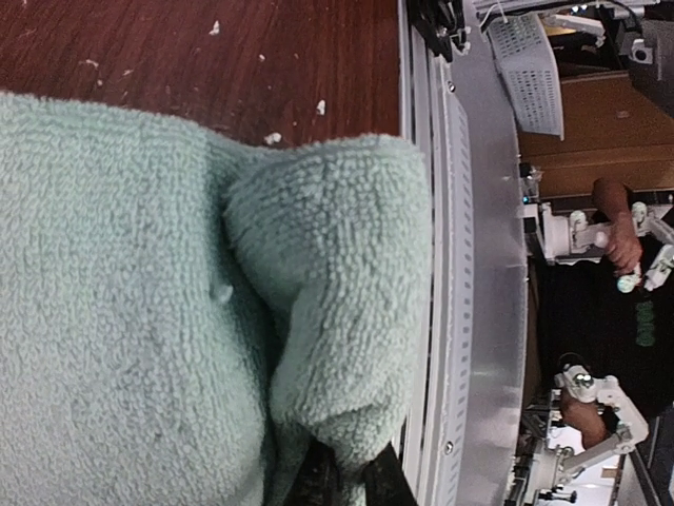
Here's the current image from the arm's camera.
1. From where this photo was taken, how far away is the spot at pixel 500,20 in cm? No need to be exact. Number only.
48
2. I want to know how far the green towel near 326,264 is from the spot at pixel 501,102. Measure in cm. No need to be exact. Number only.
61
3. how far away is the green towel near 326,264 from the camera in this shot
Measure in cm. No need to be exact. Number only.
7
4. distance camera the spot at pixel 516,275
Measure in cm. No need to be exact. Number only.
50
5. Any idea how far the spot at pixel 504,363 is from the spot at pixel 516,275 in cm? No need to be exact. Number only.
15
